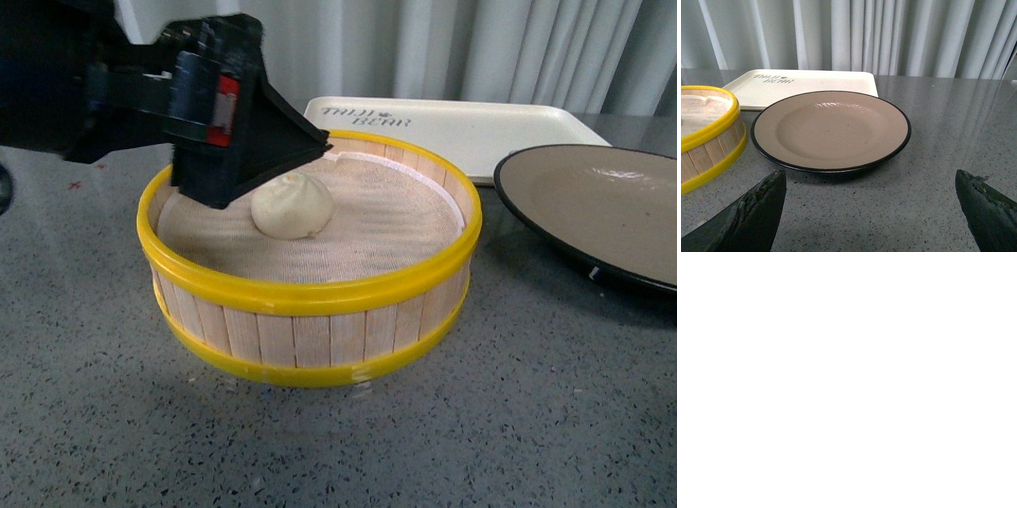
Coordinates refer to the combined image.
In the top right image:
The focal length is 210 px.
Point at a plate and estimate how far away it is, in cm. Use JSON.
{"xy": [830, 128], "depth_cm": 33.9}
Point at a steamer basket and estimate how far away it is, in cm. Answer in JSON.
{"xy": [704, 132], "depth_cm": 23.9}
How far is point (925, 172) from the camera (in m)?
0.28
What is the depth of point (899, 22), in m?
0.60
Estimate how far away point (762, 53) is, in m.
0.67
